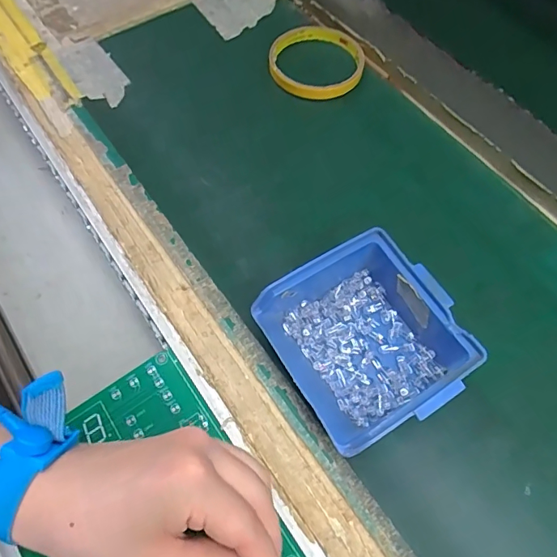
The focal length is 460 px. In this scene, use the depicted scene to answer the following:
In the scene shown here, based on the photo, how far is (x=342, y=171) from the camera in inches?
14.31

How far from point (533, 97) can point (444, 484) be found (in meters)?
2.202

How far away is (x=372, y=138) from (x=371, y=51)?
8.5 cm

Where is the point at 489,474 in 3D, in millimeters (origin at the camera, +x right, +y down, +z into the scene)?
(123, 114, 265)

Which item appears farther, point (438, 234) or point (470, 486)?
point (438, 234)

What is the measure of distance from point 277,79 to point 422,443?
308 millimetres

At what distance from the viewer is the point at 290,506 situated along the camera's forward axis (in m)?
0.260

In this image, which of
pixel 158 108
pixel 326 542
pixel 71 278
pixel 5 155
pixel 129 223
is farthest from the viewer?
pixel 5 155

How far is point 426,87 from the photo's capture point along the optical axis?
375 mm

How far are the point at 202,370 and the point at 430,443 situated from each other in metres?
0.146

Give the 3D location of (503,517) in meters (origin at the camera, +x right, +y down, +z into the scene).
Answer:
(0.126, 0.134, 0.255)

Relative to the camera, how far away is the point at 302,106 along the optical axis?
39.2 centimetres

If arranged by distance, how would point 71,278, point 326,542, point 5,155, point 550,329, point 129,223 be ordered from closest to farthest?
point 326,542 < point 550,329 < point 129,223 < point 71,278 < point 5,155

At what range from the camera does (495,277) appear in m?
0.320

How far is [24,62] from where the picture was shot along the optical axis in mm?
409

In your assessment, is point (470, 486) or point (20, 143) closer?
point (470, 486)

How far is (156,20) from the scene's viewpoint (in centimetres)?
44.0

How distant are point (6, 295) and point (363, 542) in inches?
15.23

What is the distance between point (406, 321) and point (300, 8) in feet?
1.105

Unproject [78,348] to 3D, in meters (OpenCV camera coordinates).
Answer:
(-0.185, 0.065, 0.423)

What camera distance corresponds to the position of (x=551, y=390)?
0.943 feet

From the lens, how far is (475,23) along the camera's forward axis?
1.761m

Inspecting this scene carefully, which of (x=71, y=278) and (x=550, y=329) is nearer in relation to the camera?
(x=550, y=329)
